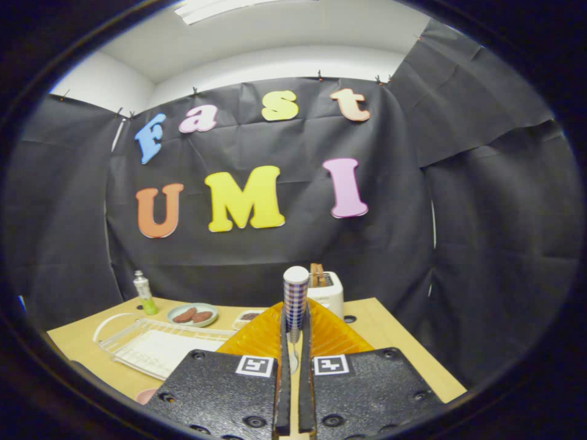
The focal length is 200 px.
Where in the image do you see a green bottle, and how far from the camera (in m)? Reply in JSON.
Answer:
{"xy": [144, 293], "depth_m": 0.518}

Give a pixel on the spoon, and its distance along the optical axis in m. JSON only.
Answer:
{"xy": [295, 297], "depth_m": 0.100}

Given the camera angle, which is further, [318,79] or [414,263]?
[318,79]

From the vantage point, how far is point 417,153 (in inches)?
31.92

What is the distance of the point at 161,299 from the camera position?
0.737 meters

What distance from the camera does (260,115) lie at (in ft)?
2.842

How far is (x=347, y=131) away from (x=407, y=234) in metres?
0.645

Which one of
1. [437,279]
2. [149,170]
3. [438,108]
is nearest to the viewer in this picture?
[438,108]

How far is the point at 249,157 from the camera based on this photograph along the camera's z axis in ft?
2.784

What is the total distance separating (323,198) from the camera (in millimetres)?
833

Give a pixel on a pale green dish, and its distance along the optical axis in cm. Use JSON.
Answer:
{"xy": [193, 315], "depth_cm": 56.7}

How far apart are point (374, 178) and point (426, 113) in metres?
0.497

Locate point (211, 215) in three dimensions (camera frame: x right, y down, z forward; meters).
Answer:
(-0.367, -0.025, 0.827)

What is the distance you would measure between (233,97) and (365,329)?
1.343 m

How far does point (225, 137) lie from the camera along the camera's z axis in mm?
850

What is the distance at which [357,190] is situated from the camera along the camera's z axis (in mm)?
834

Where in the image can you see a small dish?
(246, 317)

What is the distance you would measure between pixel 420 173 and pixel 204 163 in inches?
41.67

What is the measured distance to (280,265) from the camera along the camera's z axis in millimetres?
807

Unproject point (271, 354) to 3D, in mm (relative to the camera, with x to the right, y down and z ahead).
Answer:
(-11, 73, 72)

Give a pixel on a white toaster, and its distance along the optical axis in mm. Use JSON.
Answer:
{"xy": [329, 293], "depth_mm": 483}

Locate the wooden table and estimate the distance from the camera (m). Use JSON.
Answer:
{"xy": [388, 333], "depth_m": 0.413}
